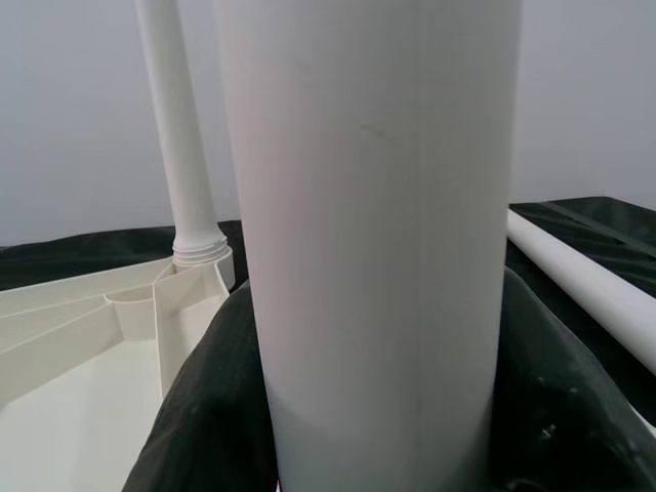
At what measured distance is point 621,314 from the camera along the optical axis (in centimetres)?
28.7

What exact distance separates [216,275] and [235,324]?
13.13 inches

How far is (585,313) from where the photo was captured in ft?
1.117

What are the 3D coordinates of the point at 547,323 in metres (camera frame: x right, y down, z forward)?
(0.033, 0.012, 0.062)

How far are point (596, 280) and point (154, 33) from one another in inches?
15.76

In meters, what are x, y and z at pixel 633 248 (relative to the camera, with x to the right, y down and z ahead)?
(0.364, 0.007, 0.486)

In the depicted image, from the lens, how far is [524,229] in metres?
0.460

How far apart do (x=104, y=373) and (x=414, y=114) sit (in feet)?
1.090

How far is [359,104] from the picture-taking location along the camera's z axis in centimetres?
5.5

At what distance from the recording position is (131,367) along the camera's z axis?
1.027ft

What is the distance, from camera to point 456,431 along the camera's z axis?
58mm

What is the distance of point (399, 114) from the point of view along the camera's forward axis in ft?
0.183

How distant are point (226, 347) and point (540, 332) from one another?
4.7 centimetres

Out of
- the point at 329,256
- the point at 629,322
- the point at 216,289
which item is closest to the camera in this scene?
the point at 329,256

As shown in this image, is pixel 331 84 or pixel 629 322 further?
pixel 629 322

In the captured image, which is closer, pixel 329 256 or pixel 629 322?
pixel 329 256

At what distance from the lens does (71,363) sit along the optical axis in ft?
1.024

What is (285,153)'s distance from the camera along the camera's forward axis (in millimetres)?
55

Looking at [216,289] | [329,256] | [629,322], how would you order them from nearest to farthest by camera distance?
[329,256] → [629,322] → [216,289]

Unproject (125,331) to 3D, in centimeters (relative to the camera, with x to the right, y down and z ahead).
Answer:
(-16.8, 7.4, 33.7)

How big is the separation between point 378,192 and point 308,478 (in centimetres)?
4.4

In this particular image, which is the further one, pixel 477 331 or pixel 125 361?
pixel 125 361

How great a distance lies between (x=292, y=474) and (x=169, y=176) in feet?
1.122
